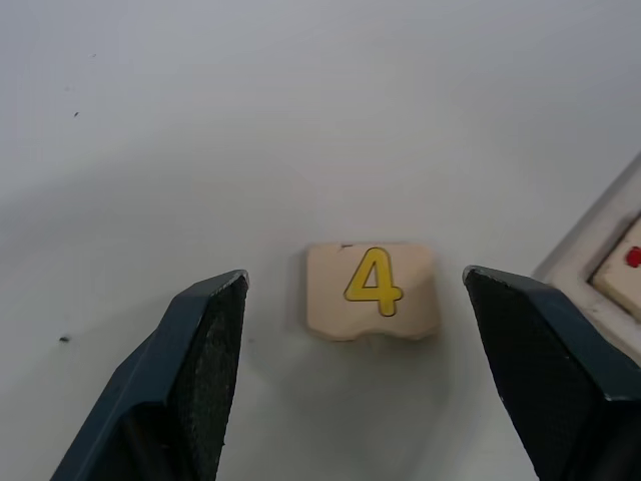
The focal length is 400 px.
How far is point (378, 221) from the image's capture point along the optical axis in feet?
0.398

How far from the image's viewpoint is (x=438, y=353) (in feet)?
0.334

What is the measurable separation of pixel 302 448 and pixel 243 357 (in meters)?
0.026

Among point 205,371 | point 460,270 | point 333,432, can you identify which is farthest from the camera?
point 460,270

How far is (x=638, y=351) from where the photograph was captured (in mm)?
102

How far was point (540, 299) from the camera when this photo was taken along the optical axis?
7.4cm

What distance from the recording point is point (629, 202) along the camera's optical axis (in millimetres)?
125

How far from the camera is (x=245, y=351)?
3.98 inches

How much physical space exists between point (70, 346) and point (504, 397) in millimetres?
105

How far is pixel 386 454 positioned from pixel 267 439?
2.7cm

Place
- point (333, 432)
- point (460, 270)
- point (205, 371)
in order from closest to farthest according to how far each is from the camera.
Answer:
point (205, 371) < point (333, 432) < point (460, 270)

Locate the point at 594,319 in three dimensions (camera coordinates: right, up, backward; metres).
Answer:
(0.075, -0.022, -0.107)

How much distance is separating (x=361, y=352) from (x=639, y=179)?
0.113 m

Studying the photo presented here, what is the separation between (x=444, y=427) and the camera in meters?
0.092

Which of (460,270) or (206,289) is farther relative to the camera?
(460,270)

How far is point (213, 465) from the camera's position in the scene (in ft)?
0.231

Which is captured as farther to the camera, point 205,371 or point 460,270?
point 460,270

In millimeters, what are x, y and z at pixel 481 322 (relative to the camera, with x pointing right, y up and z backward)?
(40, -20, -97)

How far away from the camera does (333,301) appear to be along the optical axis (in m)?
0.107

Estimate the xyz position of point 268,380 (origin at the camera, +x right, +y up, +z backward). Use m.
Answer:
(-0.013, -0.035, -0.097)

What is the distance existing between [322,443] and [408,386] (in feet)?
0.082
